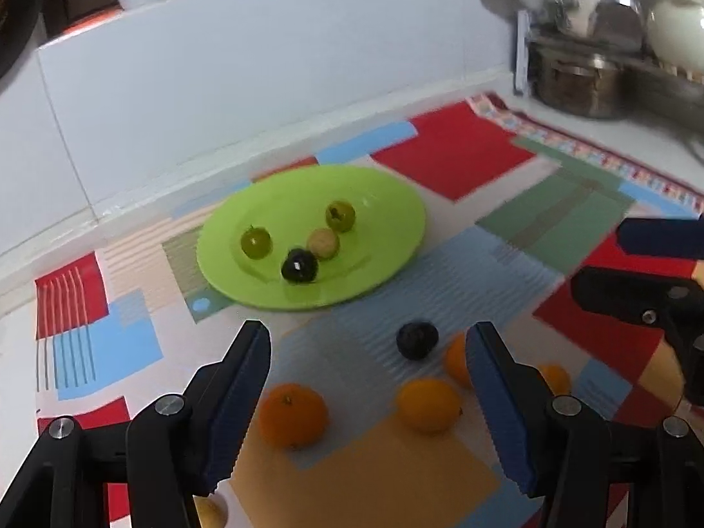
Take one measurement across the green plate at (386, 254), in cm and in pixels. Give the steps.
True span ≈ 21.4 cm
Edges: (196, 259), (426, 216)
Span in pixels = √((426 - 196)² + (259 - 216)²) = 234 px
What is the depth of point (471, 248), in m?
0.346
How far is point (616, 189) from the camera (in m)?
0.406
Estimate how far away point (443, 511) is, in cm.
17.0
